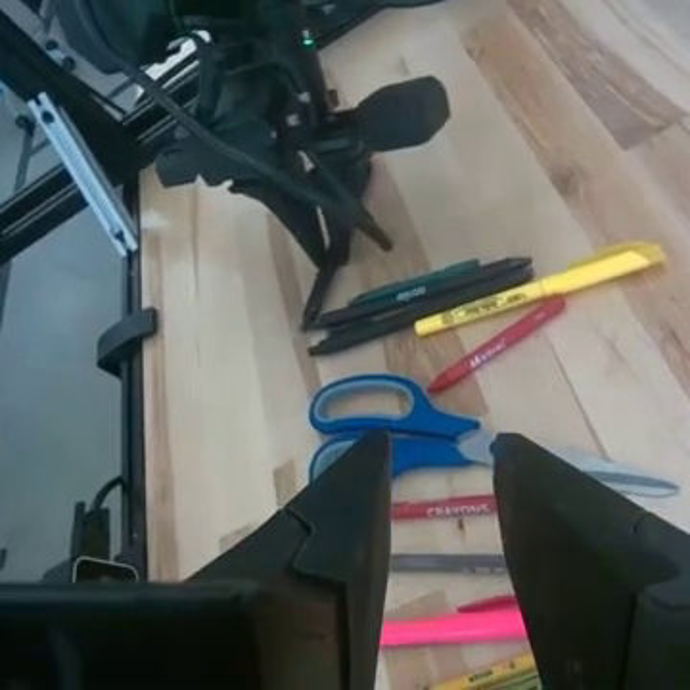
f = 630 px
> left or right of the gripper, the yellow pen at x=627, y=257? Return JSON.
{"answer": "right"}
> Going 300 millimeters along the direction the fingers point: short of the red crayon at x=518, y=332 still? Return JSON.
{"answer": false}
> Along the approach axis, how far is the yellow pen at x=627, y=257 ahead of the jaws in millimetres? Return JSON.
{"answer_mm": 222}
> Sideways, where's the red crayon at x=518, y=332 compared to the fingertips in millimetres? Return JSON. Positive means left.
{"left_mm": -62}
